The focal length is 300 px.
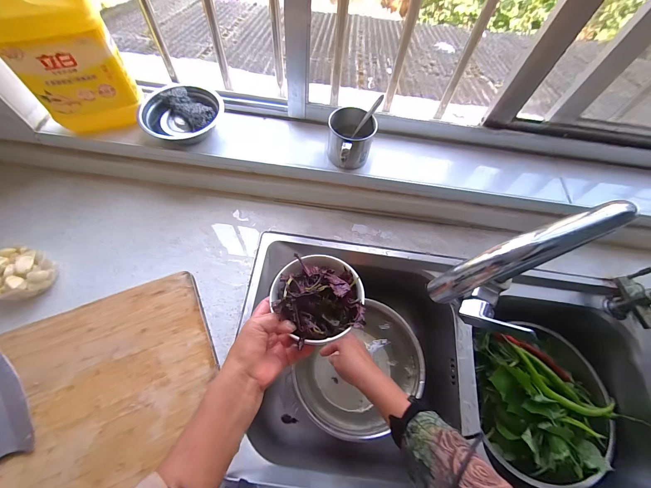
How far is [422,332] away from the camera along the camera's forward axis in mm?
685

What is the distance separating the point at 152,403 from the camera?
42.1 centimetres

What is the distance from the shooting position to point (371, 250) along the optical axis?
1.905 feet

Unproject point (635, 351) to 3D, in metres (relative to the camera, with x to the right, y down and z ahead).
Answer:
(0.580, 0.200, 0.556)

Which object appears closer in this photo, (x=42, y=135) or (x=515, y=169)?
(x=42, y=135)

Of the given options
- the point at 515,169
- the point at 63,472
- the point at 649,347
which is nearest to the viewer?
the point at 63,472

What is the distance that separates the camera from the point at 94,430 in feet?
1.324

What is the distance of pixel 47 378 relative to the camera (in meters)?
0.424

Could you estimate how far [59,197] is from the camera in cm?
60.3

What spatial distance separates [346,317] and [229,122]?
44.7 centimetres

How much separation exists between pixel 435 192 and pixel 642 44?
1.144 feet

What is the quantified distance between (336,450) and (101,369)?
0.465 m

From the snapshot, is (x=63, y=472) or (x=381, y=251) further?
(x=381, y=251)

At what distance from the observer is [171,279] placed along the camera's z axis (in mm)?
498

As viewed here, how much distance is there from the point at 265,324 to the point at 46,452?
354 millimetres

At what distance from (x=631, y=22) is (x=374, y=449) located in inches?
32.98

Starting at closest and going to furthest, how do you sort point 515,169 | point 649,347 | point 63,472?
point 63,472
point 649,347
point 515,169

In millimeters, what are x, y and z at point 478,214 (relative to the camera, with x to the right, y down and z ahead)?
(299, -58, 583)

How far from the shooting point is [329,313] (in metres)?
0.377

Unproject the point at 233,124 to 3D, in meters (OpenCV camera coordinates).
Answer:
(-0.181, -0.236, 0.587)

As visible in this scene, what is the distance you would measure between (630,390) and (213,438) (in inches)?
29.12

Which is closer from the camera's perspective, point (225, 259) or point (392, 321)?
point (225, 259)

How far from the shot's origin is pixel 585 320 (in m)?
0.621
